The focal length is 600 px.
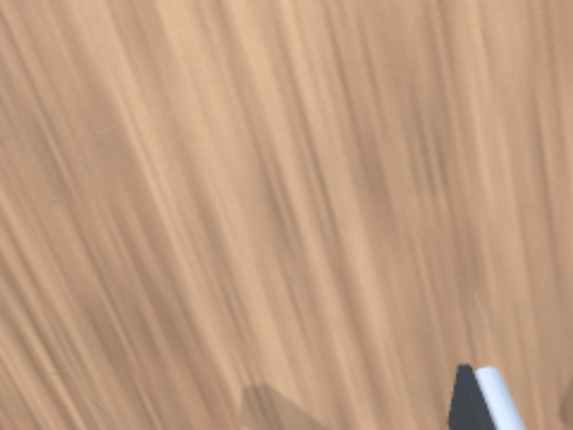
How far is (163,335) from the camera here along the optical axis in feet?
0.461

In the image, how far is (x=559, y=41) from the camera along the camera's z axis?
4.23 inches

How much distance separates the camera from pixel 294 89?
0.115 meters

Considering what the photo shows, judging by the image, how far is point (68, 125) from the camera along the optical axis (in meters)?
0.123

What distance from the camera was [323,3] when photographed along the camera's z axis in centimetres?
10.9

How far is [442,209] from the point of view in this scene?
4.79 inches

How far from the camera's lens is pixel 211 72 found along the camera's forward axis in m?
0.116

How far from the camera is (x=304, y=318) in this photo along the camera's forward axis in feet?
0.443
